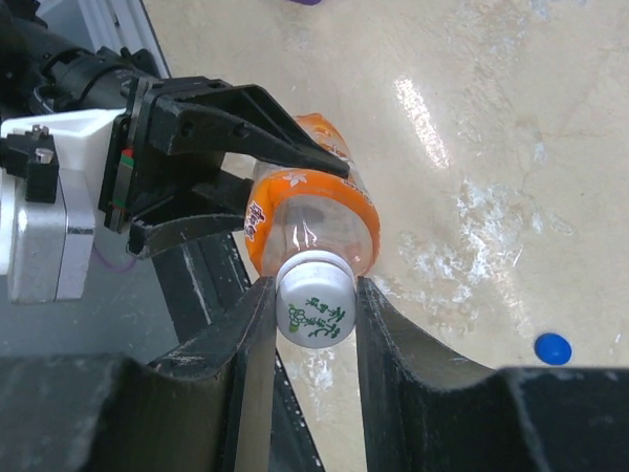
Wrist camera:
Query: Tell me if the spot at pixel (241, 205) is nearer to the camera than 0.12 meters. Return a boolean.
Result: false
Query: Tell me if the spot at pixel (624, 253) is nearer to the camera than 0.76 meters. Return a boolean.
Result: true
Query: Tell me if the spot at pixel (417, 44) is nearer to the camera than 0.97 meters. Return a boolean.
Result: true
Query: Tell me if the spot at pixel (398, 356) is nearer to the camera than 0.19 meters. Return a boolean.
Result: true
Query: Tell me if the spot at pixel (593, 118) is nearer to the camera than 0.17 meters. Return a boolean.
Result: false
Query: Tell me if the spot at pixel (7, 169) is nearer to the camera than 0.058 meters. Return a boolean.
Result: false
